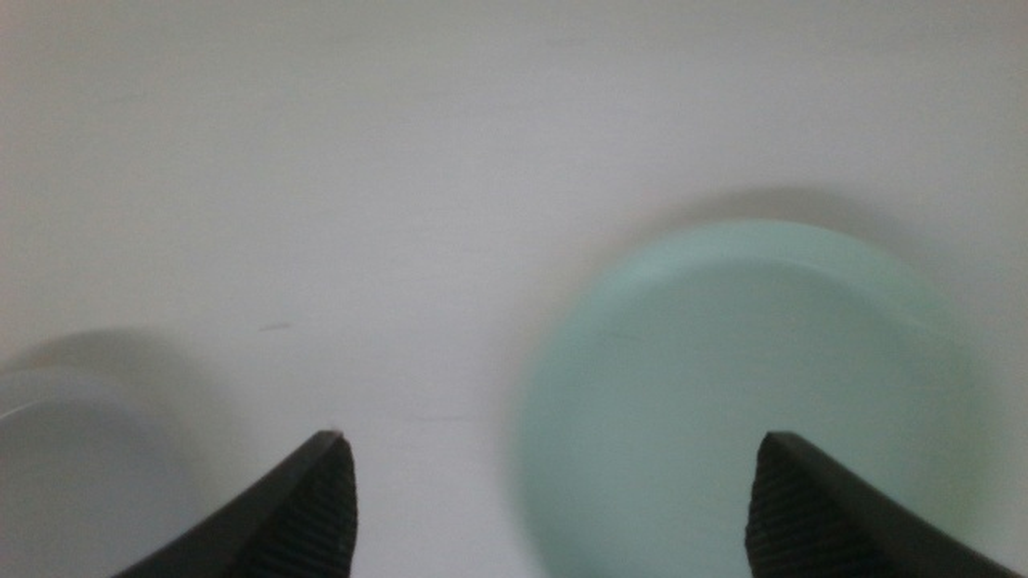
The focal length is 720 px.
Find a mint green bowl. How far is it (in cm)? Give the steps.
Position in the image: (747, 394)
Endpoints: (521, 398), (990, 398)
Size in the image = 990 - 521 = 469 px
Actual size ≈ 18.5 cm
Depth = focal length * actual size / size in the image = 720 * 18.5 / 469 = 28.4 cm
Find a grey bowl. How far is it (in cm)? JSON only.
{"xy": [73, 466], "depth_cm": 34.7}
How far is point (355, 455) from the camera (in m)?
0.327
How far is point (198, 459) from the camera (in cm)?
33.9
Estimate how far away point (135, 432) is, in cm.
34.5
